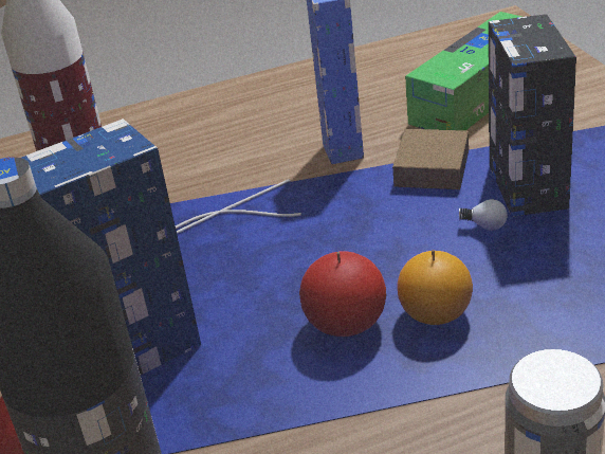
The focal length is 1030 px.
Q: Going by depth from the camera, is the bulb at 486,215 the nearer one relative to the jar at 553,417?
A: No
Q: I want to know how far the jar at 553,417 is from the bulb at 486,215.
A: Around 358 mm
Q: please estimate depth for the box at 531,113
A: Around 977 mm
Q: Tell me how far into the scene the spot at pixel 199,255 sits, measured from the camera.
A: Around 1050 mm
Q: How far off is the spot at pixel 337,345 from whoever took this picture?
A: Around 915 mm
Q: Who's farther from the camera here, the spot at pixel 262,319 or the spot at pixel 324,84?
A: The spot at pixel 324,84
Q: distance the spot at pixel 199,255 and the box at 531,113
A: Around 358 mm
